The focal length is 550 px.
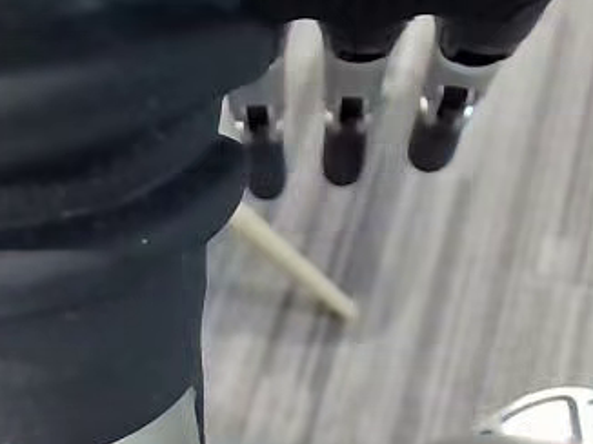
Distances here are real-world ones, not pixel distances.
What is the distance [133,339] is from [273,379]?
0.671 m

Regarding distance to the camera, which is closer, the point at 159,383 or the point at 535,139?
the point at 159,383

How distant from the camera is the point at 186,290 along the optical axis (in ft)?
0.292

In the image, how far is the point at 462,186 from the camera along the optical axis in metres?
0.740

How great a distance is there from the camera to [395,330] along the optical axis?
0.709m

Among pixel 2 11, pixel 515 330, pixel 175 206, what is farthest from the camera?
pixel 515 330

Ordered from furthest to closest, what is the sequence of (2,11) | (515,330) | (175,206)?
1. (515,330)
2. (175,206)
3. (2,11)

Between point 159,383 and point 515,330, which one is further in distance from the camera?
point 515,330

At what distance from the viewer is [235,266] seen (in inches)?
32.11

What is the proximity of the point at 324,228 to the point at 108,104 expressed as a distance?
0.726 m

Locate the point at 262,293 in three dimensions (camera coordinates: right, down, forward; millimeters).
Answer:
(-47, 102, 782)

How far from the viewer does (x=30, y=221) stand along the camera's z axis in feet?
0.221

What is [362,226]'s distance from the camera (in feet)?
2.513

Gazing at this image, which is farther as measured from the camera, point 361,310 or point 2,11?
point 361,310

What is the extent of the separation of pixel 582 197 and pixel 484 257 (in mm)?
148

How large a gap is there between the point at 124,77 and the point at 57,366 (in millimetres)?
47

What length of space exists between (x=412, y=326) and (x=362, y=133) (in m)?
0.574

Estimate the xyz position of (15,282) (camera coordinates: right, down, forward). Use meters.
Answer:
(-0.034, 0.007, 0.070)

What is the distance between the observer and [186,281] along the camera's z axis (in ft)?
0.288

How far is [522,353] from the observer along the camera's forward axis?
0.644 metres

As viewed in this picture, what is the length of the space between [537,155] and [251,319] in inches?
17.87

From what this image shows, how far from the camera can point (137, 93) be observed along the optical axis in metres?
0.062

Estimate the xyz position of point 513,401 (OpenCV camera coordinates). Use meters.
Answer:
(0.255, 0.210, 0.624)
